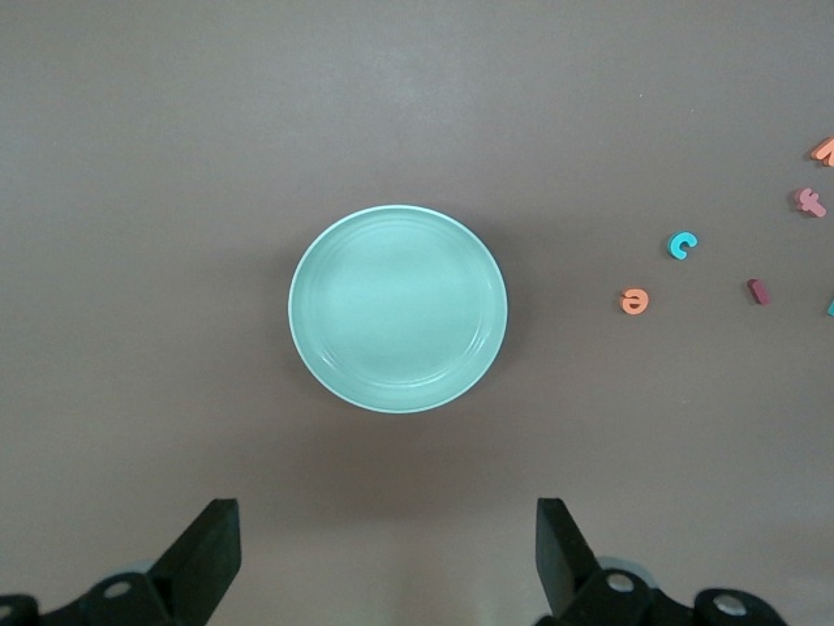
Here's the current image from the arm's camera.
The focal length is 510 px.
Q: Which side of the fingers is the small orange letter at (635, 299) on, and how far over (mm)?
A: right 215mm
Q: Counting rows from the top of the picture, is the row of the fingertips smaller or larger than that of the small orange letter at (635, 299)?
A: larger
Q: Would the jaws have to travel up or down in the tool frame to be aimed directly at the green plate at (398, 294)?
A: up
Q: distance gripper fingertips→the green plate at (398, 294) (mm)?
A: roughly 321mm
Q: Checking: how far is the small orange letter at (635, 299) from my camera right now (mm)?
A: roughly 482mm
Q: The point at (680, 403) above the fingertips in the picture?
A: yes
